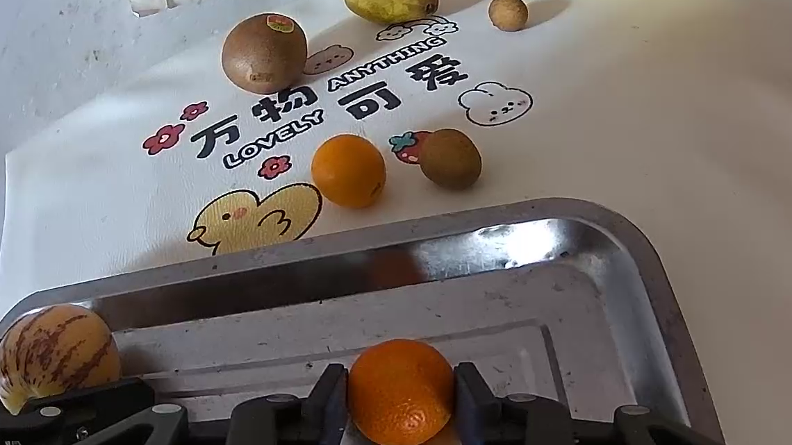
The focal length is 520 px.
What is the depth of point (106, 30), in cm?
36.5
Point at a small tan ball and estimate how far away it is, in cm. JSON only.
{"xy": [508, 11], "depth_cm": 31.7}
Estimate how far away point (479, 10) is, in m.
0.356
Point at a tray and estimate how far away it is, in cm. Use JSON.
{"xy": [533, 232], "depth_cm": 19.0}
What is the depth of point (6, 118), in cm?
36.0
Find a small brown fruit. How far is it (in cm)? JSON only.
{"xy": [449, 157], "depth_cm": 23.2}
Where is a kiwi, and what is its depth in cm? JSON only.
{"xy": [264, 52], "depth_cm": 29.7}
